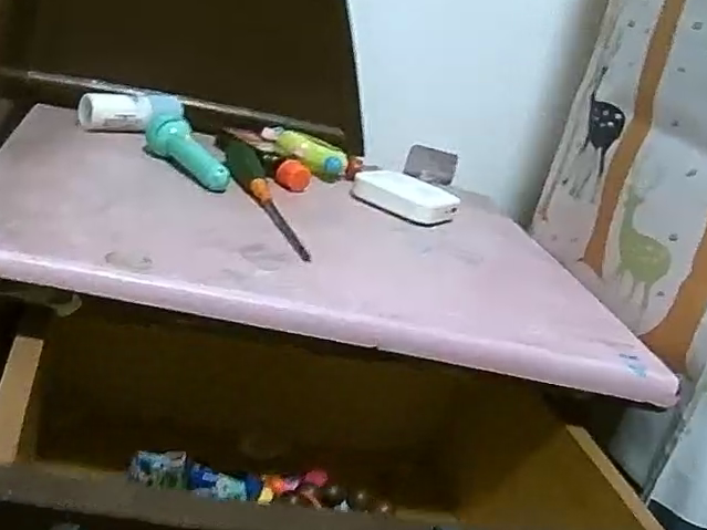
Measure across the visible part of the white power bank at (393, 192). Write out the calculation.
Real span ≈ 9.0 cm
Endpoints: (355, 177), (453, 215)
Apparent span = sqrt((453 - 355)^2 + (215 - 177)^2) = 105 px
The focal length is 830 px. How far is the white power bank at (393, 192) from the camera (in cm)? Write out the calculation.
Depth = focal length * real span / apparent span = 830 * 9.0 / 105 = 71.1 cm
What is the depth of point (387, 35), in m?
0.767
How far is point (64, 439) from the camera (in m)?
0.504
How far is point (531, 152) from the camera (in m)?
0.839
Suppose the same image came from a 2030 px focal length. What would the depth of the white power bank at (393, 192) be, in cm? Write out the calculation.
Depth = focal length * real span / apparent span = 2030 * 9.0 / 105 = 174.0 cm
